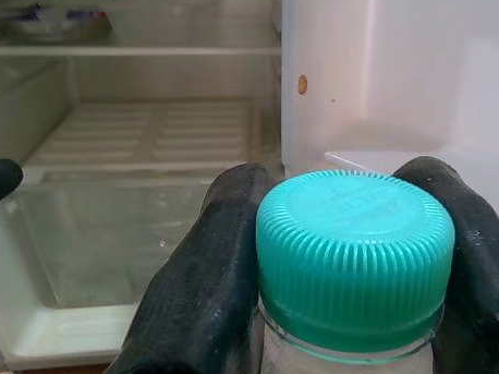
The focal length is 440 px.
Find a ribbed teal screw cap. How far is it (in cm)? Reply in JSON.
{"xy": [354, 244], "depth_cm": 6.1}
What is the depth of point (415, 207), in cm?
7.1
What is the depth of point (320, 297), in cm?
6.1
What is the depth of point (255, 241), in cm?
7.1
